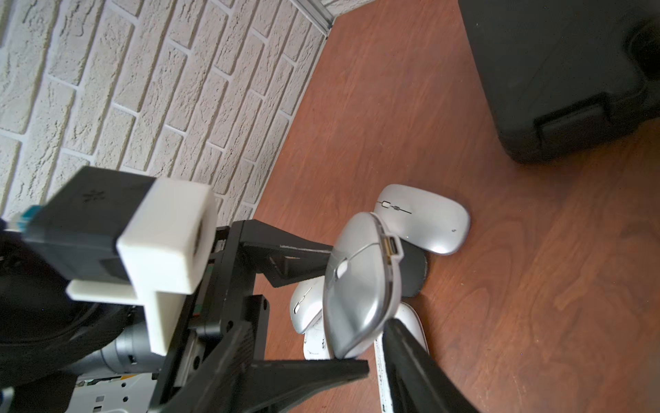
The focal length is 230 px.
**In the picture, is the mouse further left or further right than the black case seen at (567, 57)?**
Left.

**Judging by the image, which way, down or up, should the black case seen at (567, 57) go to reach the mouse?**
Down.

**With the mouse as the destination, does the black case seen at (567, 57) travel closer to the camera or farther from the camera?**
Farther.

